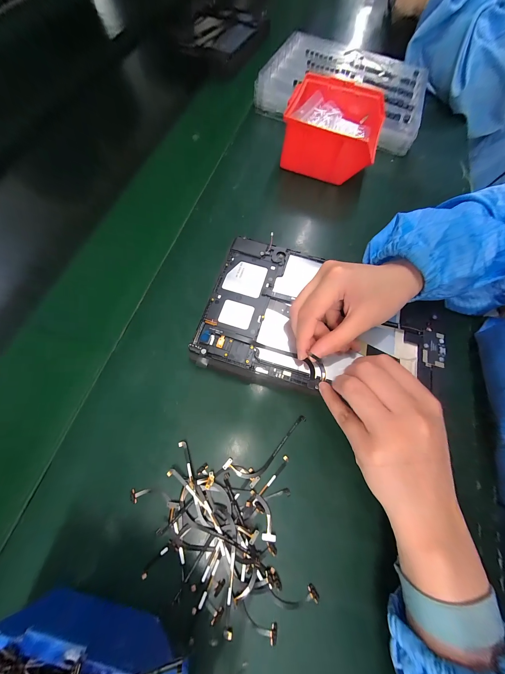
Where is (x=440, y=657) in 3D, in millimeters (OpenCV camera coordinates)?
(108, 185, 128)

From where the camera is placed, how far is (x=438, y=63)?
0.422m

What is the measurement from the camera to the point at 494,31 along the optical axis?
1.215 feet

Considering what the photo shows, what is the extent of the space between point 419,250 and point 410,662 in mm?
285

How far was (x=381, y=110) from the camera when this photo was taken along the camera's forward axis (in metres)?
0.338

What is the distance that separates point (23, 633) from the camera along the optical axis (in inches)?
4.77

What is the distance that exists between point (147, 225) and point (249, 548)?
403 millimetres

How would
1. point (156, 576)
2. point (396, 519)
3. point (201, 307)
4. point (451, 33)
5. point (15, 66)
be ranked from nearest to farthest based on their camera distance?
point (396, 519) → point (156, 576) → point (201, 307) → point (451, 33) → point (15, 66)

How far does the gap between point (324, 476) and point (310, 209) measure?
35.8 cm

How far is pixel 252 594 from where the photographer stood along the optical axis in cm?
17.3

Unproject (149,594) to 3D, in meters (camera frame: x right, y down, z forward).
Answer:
(-0.080, 0.200, 0.173)

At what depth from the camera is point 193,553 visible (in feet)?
0.600

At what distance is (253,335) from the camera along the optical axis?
22.6cm

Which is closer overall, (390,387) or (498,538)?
(390,387)

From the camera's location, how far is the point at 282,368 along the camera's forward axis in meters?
0.216

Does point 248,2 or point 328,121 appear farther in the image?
point 248,2

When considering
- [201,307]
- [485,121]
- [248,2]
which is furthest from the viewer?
[248,2]

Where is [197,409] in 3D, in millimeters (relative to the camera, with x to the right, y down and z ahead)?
(-55, 73, 224)

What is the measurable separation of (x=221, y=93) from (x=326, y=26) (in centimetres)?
65.6

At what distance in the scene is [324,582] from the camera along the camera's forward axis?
0.594 feet

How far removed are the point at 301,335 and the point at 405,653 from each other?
214mm

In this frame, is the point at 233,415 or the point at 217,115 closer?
the point at 233,415

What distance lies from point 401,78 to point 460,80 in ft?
0.323
